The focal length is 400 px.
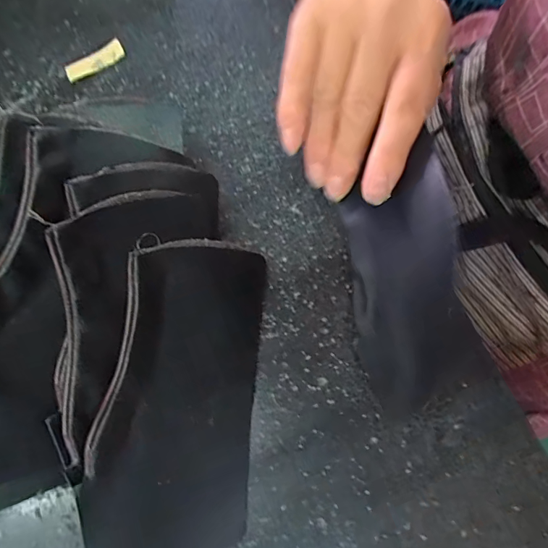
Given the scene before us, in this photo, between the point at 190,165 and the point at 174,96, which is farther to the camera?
the point at 174,96

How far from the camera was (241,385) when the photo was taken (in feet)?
0.669

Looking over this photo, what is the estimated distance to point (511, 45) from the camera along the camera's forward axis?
0.799 ft

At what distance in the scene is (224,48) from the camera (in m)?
0.290

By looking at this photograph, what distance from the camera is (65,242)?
172mm

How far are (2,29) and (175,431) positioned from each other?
28.3 centimetres

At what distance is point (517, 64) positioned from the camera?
0.241 meters

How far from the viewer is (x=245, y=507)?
7.30 inches

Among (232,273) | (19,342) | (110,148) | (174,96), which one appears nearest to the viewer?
(19,342)

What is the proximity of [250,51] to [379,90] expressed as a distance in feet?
0.445

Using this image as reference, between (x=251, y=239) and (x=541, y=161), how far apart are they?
0.559 feet

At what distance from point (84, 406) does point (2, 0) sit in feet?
0.951

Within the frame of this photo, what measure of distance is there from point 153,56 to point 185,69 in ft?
0.075

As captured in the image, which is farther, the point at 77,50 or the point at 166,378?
the point at 77,50

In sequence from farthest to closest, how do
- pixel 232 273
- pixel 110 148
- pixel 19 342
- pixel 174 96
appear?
pixel 174 96, pixel 232 273, pixel 110 148, pixel 19 342

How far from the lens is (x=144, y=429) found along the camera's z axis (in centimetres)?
17.8

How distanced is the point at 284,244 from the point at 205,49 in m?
0.151

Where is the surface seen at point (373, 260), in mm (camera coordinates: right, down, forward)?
(53, -6, 209)

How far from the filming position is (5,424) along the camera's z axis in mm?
160

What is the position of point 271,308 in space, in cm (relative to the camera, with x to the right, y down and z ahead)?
(-0.1, 2.0, 22.2)

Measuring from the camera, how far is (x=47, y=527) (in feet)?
0.605

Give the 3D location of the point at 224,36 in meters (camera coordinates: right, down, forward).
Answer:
(-0.032, -0.158, 0.294)

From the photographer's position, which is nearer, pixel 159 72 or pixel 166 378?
pixel 166 378
